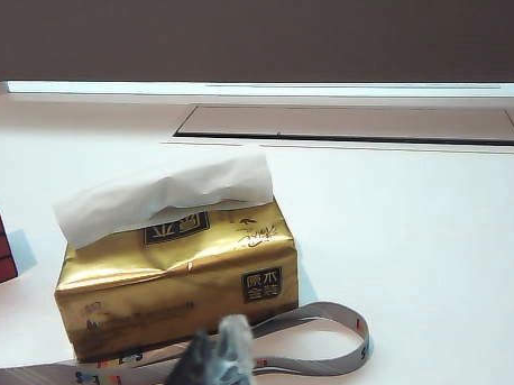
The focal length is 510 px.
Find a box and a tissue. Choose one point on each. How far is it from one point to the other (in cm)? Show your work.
Box: pixel (179, 280), depth ≈ 28.4 cm
Tissue: pixel (167, 192), depth ≈ 30.6 cm
Offset in the image plane ≈ 4.7 cm
Depth offset = 30.6 - 28.4 = 2.2 cm
Distance = sqrt(offset in the image plane^2 + depth offset^2) = sqrt(4.7^2 + 2.2^2) = 5.2 cm
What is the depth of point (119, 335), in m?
0.290
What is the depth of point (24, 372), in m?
0.283
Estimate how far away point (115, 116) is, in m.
0.647
